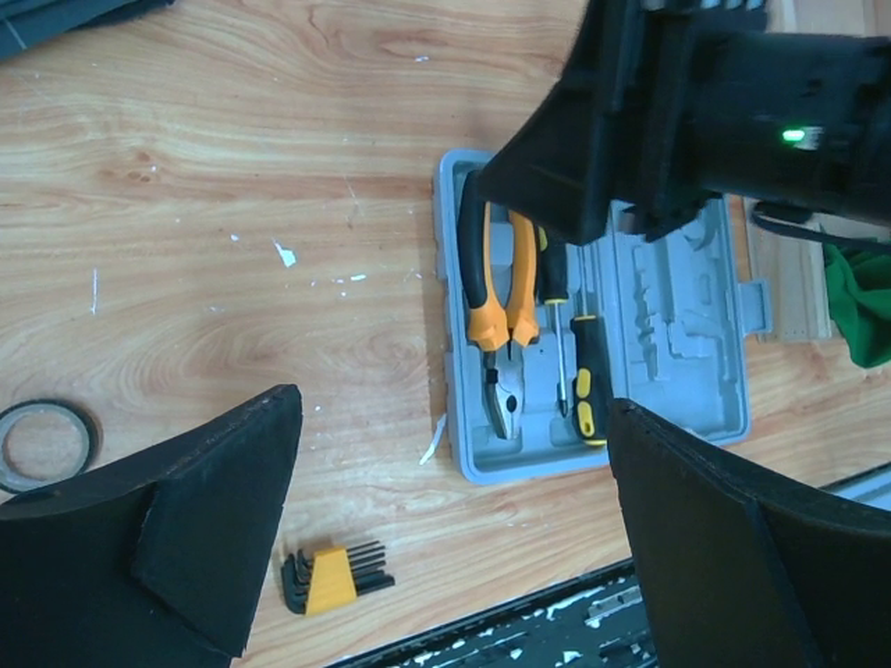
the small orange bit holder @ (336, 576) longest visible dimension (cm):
5.7
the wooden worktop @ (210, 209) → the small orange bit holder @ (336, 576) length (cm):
20.5
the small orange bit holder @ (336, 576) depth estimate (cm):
28.4
